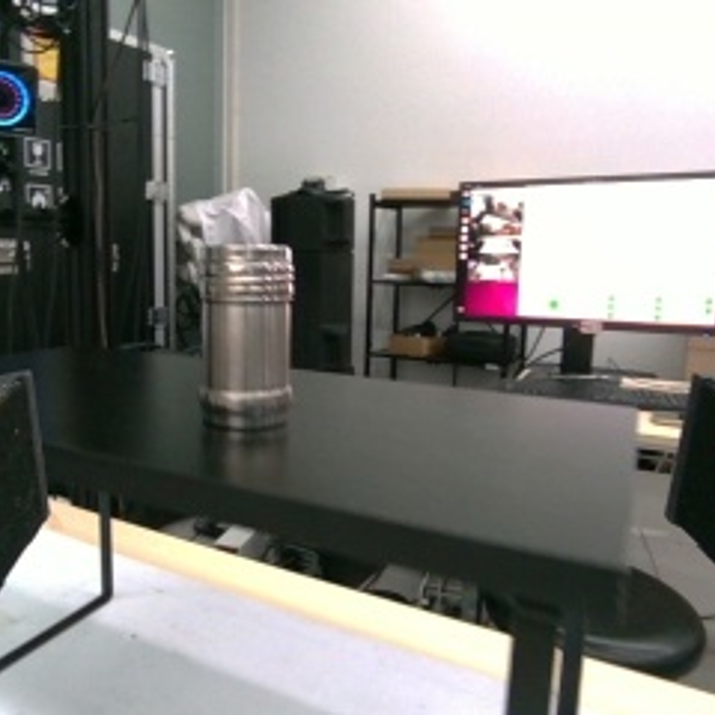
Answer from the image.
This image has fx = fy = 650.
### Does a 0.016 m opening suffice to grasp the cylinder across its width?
no

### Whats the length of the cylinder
Maybe 0.078 m.

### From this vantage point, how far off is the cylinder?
Somewhere near 0.272 m.

